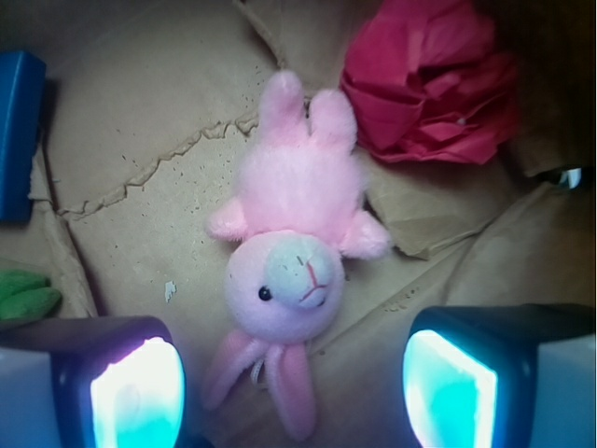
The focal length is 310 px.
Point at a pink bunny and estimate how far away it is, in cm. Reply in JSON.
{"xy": [295, 214], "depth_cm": 8.7}
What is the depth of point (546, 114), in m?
0.096
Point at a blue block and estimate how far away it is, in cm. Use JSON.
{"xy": [21, 69], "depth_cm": 9.9}
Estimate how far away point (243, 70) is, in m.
0.119
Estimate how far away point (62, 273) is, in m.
0.102
